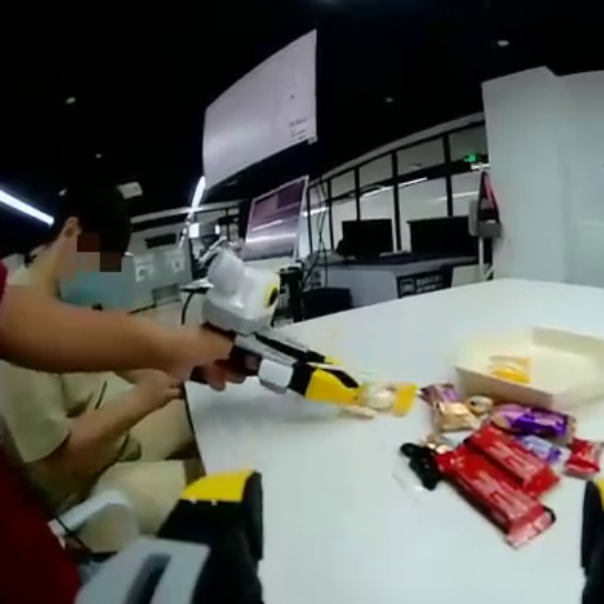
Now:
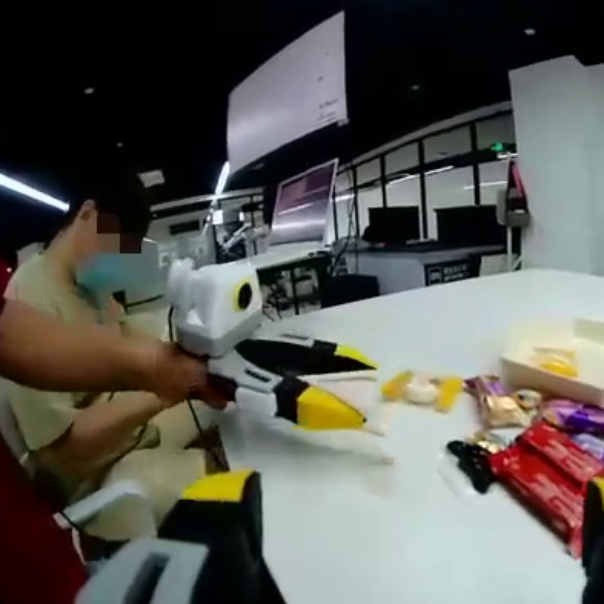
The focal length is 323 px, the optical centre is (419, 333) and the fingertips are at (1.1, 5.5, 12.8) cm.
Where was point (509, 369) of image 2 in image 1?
[463, 377]
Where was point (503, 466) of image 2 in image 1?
[449, 465]
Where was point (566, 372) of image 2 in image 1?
[518, 379]
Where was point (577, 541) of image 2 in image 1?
[517, 532]
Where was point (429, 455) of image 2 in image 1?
[383, 456]
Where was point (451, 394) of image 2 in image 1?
[406, 400]
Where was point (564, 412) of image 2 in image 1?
[512, 416]
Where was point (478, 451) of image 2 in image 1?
[428, 452]
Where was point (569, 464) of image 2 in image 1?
[511, 463]
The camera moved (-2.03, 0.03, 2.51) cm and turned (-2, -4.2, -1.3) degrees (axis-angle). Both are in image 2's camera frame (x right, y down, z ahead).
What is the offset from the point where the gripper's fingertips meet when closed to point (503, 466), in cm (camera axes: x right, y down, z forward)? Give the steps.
In image 1: (449, 465)
Lens distortion: too large to triangulate
Estimated depth: about 19.8 cm
Right of the camera: about 5.6 cm
Down from the camera: about 8.9 cm
Offset = (right, down, depth) - fingertips = (5.6, 8.9, 19.8) - (1.1, 5.5, 12.8) = (4.5, 3.4, 7.0) cm
Between the fingers? no
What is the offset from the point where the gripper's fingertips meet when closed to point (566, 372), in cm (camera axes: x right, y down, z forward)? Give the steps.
In image 1: (518, 379)
Lens distortion: too large to triangulate
Estimated depth: about 31.1 cm
Right of the camera: about 15.3 cm
Down from the camera: about 4.1 cm
Offset = (right, down, depth) - fingertips = (15.3, 4.1, 31.1) - (1.1, 5.5, 12.8) = (14.2, -1.4, 18.3) cm
Between the fingers? no
